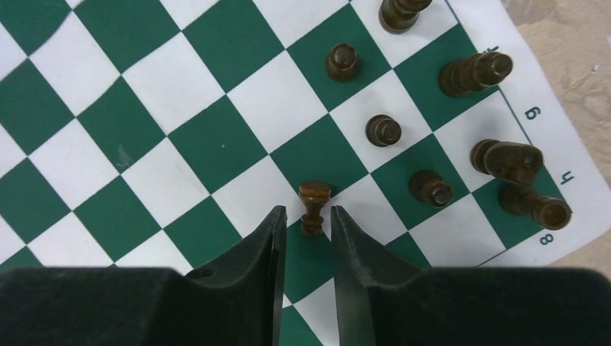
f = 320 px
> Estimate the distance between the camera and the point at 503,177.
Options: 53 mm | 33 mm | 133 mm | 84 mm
133 mm
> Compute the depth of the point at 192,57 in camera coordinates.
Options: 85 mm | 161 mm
161 mm
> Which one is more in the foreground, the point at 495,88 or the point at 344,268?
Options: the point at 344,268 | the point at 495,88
the point at 344,268
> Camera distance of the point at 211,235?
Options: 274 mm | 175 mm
175 mm
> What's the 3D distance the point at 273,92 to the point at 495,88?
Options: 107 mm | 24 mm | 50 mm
107 mm
